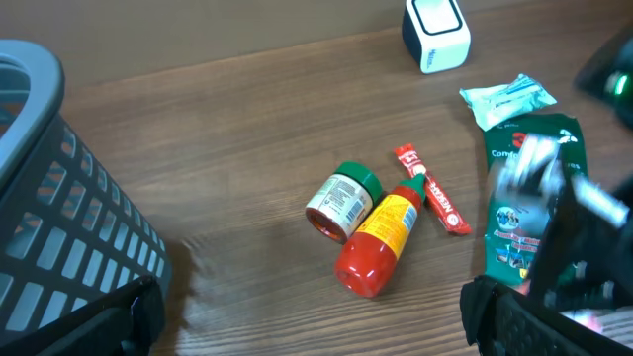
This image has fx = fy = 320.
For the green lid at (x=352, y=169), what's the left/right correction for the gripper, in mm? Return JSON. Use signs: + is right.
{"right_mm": 44}

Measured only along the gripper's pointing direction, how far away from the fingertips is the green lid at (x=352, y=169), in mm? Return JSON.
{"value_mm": 292}

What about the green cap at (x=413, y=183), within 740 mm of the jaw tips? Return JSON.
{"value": true}

